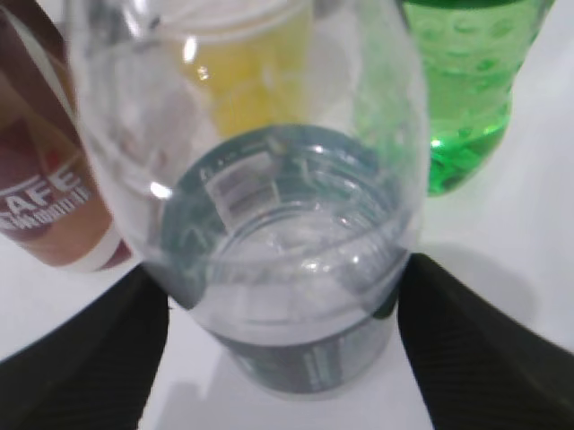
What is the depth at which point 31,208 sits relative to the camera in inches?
5.67

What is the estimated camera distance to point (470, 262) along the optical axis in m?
0.167

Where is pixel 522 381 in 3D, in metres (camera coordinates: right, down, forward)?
(0.034, 0.026, 0.064)

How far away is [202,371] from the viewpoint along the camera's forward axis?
159mm

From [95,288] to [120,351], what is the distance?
0.102 m

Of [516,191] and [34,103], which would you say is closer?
[34,103]

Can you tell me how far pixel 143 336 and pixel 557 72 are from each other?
0.218 meters

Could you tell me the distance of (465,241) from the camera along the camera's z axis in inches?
6.76

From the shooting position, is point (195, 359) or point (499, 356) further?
point (195, 359)

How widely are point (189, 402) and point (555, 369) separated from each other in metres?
0.123

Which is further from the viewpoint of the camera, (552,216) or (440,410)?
(552,216)

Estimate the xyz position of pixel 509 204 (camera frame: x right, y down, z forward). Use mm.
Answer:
(89, 2, 178)

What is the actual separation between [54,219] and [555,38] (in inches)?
9.65

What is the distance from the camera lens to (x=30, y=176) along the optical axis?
13.6cm

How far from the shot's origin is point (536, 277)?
161mm

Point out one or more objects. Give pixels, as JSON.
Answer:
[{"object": "cestbon", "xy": [287, 225]}]

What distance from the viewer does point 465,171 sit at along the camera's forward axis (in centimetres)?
17.9

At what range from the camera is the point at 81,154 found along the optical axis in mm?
147
